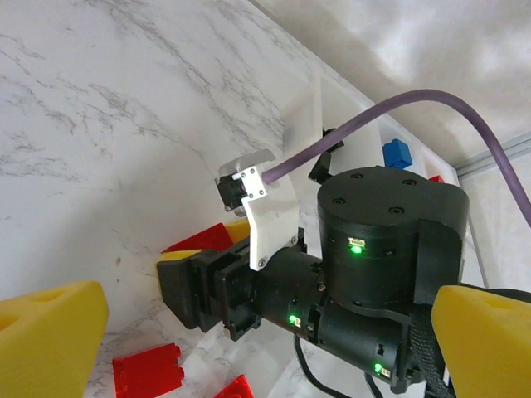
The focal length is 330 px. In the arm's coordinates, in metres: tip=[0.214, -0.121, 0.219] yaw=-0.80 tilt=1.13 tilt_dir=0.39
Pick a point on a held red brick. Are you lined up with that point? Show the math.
Held red brick: pixel (202, 240)
Where the gripper would land if lowered straight down: (95, 337)
Offset right in the picture ≈ 0.068 m
Offset up in the picture ≈ 0.087 m
Picture right, in the arm's axes = (cos(yaw), sin(yaw)) = (cos(-0.80), sin(-0.80)) = (0.697, -0.717)
Picture up, in the arm's axes = (-sin(yaw), cos(yaw)) = (0.717, 0.697)
Move = offset right × picture right + offset up × picture up = 0.068 × (0.697, -0.717) + 0.087 × (0.717, 0.697) = (0.110, 0.012) m
Target = tip + move = (0.214, -0.121) + (0.110, 0.012) = (0.324, -0.109) m
Distance to move = √(0.110² + 0.012²) = 0.111 m
Lined up (within 0.02 m)? 0.111 ≥ 0.02, so no
